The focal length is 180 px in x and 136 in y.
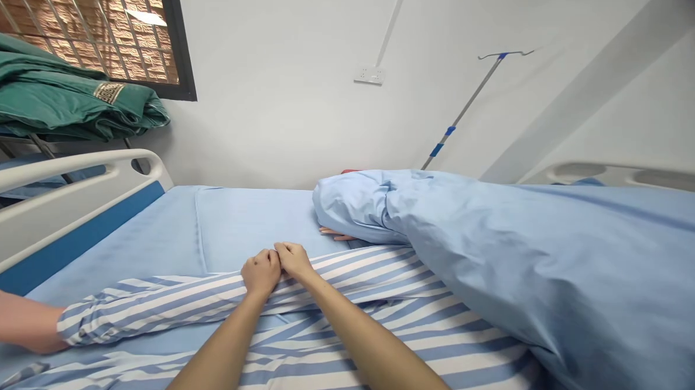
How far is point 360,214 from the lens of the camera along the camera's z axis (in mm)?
516

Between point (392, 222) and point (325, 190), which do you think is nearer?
point (392, 222)

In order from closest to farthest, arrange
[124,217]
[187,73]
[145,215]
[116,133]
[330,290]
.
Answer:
[330,290]
[124,217]
[145,215]
[116,133]
[187,73]

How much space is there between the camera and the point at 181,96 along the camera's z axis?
2.715 ft

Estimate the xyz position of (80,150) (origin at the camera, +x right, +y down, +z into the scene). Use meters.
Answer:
(-1.325, -0.309, 0.586)

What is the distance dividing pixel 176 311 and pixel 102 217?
45.4cm

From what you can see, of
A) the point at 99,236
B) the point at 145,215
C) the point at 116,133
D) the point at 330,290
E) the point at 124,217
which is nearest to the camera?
the point at 330,290

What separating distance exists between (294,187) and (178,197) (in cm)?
68.9

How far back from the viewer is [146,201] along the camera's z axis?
524mm

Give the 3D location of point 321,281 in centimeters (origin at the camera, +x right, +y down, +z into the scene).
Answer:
(-4.4, 19.5, 30.6)

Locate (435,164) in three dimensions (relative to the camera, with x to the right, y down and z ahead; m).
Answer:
(0.551, -0.270, 1.436)

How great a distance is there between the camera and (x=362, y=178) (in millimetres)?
592

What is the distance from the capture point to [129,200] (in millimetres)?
449

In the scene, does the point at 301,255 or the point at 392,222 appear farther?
the point at 392,222

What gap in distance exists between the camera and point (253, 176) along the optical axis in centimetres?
110.6

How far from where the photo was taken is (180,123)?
0.89 metres

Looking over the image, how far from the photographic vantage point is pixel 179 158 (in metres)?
0.99

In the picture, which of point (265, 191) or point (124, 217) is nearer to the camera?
point (124, 217)

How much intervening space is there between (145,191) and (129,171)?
0.412ft

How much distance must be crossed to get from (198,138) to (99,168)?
0.71 metres

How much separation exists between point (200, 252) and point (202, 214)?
21.8 cm

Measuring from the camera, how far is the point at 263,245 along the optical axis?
1.670ft

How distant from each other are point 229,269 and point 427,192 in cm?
54.8
